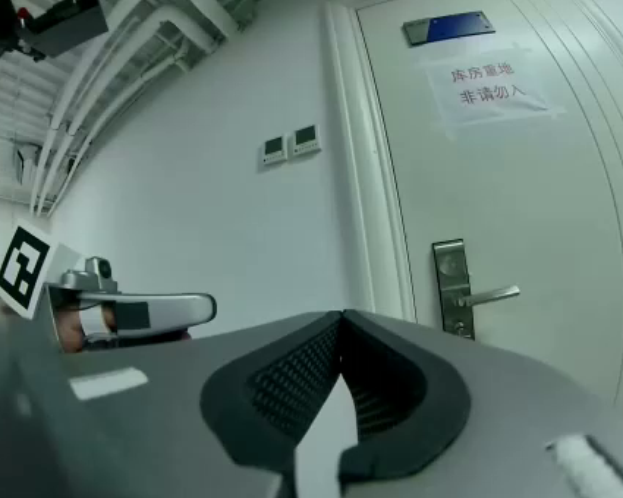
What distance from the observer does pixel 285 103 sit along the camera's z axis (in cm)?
60.6

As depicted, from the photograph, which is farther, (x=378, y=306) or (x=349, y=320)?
(x=378, y=306)

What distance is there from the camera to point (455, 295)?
427 millimetres

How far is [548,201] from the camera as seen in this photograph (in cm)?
31.5

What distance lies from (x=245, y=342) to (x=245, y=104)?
33.18 inches

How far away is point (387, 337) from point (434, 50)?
2.346 ft

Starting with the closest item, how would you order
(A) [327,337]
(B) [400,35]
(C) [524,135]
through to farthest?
(A) [327,337]
(C) [524,135]
(B) [400,35]

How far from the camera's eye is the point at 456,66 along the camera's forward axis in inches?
14.70

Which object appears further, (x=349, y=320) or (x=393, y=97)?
(x=393, y=97)

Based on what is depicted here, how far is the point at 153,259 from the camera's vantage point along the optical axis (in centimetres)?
93.9

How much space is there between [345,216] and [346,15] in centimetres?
70.6

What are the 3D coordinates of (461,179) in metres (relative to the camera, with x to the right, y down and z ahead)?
(0.334, -0.146, 0.409)

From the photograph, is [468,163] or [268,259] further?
[268,259]

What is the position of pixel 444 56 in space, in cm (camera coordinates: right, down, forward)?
(35.0, -50.6, 38.3)

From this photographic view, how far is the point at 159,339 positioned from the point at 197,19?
50.20 inches

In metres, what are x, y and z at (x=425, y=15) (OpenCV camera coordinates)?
(0.332, -0.700, 0.382)

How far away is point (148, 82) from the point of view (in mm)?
1084

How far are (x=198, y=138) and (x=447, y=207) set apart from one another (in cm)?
93.0

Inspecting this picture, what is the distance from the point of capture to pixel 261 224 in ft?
2.121

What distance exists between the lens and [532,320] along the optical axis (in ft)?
1.161

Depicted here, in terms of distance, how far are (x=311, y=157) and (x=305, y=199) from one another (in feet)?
0.392

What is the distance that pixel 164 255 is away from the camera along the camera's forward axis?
0.889 m

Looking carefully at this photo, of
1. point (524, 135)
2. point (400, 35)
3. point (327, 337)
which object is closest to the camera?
point (327, 337)
